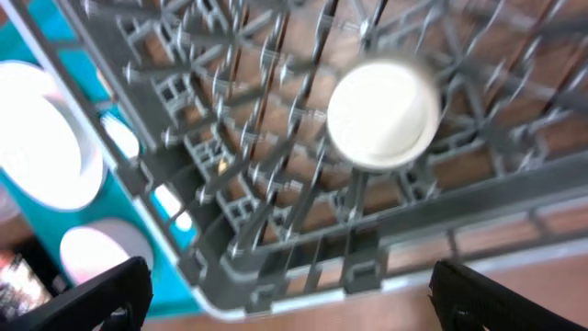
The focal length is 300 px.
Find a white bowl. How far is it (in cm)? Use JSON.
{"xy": [101, 244], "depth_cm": 36.2}
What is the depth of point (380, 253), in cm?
23.5
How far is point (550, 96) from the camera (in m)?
0.210
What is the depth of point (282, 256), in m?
0.306
